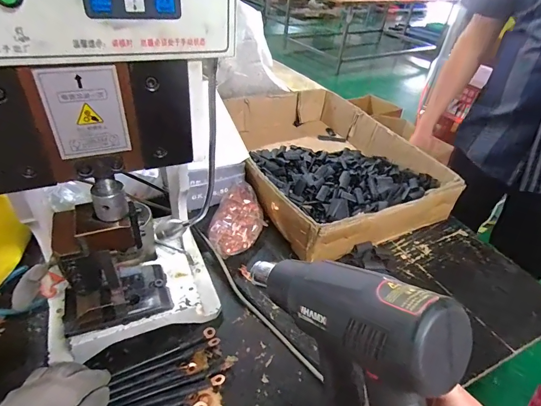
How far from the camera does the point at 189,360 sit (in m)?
0.477

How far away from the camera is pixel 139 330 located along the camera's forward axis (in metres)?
0.476

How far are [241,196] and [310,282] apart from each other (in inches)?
18.13

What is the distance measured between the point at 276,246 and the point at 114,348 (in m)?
0.329

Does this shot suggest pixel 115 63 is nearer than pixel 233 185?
Yes

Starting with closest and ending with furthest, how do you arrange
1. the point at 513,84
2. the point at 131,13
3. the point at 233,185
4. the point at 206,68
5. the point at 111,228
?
the point at 131,13 < the point at 206,68 < the point at 111,228 < the point at 233,185 < the point at 513,84

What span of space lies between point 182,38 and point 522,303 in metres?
0.691

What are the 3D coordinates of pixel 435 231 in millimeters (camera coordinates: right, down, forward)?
(354, 60, 738)

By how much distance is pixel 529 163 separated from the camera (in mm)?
824

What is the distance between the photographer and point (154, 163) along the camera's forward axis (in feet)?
1.160

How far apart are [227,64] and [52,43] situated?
0.819 metres

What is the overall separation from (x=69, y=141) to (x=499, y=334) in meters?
0.654

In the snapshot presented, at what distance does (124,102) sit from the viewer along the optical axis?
304 mm

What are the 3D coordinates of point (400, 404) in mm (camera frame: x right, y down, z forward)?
(91, 142, 242)

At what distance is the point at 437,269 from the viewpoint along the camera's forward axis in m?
0.654

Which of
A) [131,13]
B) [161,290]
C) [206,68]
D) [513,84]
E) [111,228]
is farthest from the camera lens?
[513,84]

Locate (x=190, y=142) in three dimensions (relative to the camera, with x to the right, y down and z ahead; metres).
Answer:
(-0.083, -0.063, 0.355)

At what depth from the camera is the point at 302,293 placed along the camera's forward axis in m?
0.299

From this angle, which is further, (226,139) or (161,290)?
(226,139)

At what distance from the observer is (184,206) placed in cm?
54.3

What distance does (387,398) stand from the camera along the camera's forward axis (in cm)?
24.7

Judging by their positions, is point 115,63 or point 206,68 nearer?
point 115,63

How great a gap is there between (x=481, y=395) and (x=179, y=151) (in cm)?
150.8
